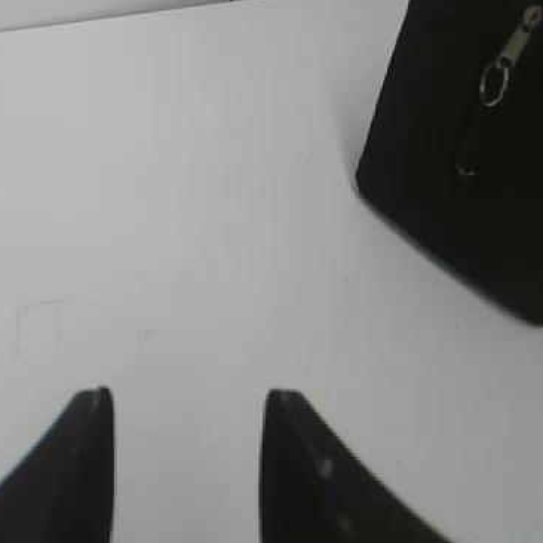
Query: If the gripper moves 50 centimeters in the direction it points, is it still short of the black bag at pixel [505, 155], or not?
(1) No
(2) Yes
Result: 1
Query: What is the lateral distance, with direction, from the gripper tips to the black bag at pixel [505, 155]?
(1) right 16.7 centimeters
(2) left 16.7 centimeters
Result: 1
